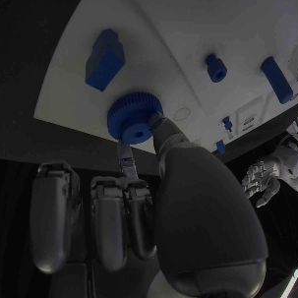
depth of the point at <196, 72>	9.3cm.
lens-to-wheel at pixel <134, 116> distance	11.7cm.
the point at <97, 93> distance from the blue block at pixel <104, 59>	5.2cm.
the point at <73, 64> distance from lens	7.5cm.
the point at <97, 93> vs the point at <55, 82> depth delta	2.4cm.
